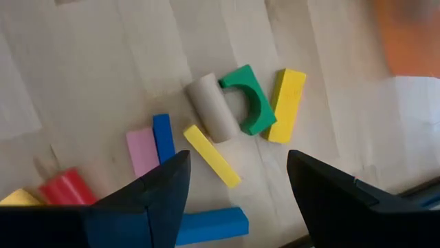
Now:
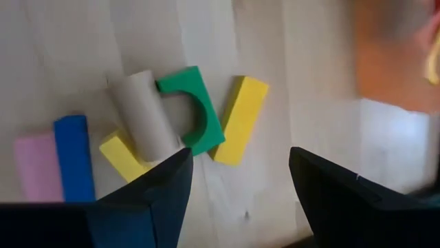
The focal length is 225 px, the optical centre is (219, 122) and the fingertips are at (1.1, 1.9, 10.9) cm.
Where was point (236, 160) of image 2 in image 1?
[286, 139]
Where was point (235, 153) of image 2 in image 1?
[285, 133]
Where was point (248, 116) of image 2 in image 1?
[292, 100]
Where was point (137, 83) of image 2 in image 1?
[206, 82]
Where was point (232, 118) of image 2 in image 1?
[278, 104]
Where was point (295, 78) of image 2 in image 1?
[328, 65]
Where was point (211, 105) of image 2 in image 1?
[262, 93]
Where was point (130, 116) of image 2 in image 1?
[203, 108]
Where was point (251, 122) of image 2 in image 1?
[295, 105]
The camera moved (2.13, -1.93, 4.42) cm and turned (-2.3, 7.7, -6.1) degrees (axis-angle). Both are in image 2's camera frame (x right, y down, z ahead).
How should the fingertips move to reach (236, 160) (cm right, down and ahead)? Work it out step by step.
In image 1: (286, 139)
Lens distortion: small
Without the rotation = (286, 139) rotated by (2.3, -7.7, 6.1) degrees = (252, 135)
Shift in y = 135 - 160 = -25 px
Pixels from centre = 135 - 122 = 13 px
Depth = (focal length * move down - pixels from centre * move ahead) / shift = (225 * (-1.93) - 13 * 4.42) / (-25) = (-434.25 - 57.46) / (-25) = -491.71 / (-25) = 19.7 cm
Right of the camera = (x - centre x) * depth / focal length = (236 - 219) * 19.7 / 225 = 1.5 cm
Down from the camera = (y - centre y) * depth / focal length = (160 - 122) * 19.7 / 225 = 3.3 cm
From the fingertips = (right, down, depth) - fingertips = (1.5, 3.3, 19.7) - (1.1, 1.9, 10.9) = (0.4, 1.4, 8.8) cm
Between the fingers? no
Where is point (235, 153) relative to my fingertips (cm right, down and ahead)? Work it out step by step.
In image 1: (285, 133)
Lens distortion: small
Without the rotation = (285, 133) rotated by (2.3, -7.7, 6.1) degrees = (252, 129)
Shift in y = 129 - 153 = -24 px
Pixels from centre = 129 - 122 = 7 px
Depth = (focal length * move down - pixels from centre * move ahead) / shift = (225 * (-1.93) - 7 * 4.42) / (-24) = (-434.25 - 30.94) / (-24) = -465.19 / (-24) = 19.4 cm
Right of the camera = (x - centre x) * depth / focal length = (235 - 219) * 19.4 / 225 = 1.4 cm
Down from the camera = (y - centre y) * depth / focal length = (153 - 122) * 19.4 / 225 = 2.7 cm
From the fingertips = (right, down, depth) - fingertips = (1.4, 2.7, 19.4) - (1.1, 1.9, 10.9) = (0.3, 0.8, 8.5) cm
Between the fingers? no
